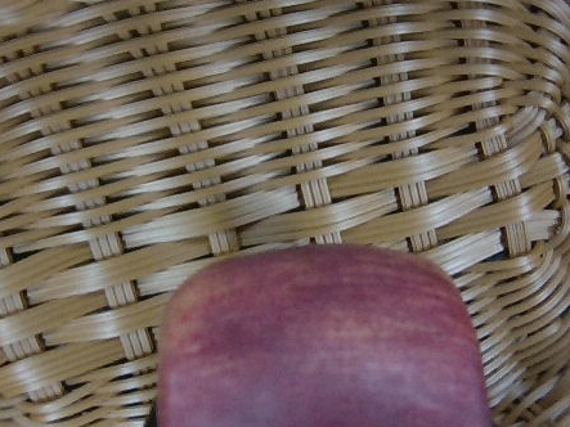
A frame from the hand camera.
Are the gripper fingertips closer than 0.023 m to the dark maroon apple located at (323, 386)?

no

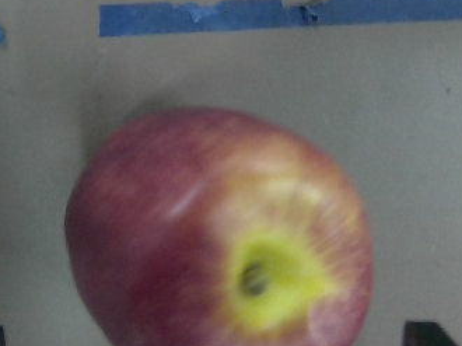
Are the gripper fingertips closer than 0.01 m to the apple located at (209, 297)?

no

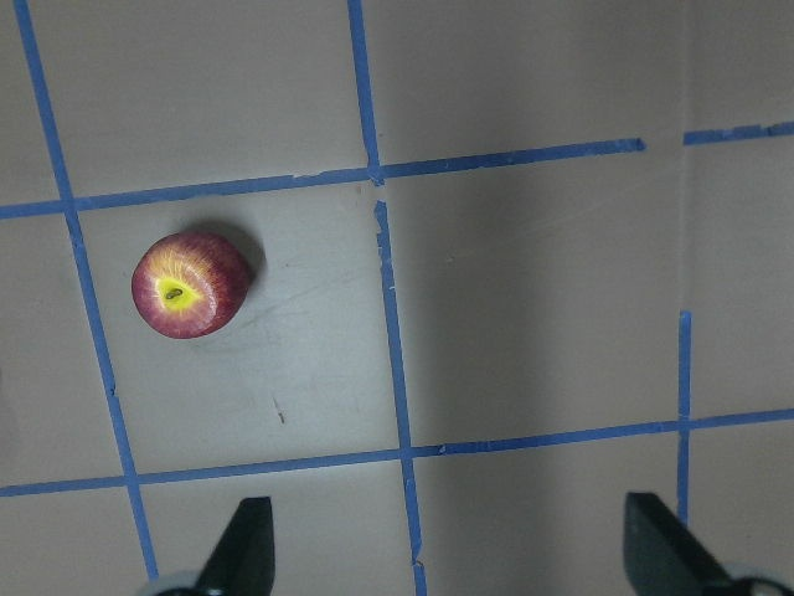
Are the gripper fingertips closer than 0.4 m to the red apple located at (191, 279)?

yes

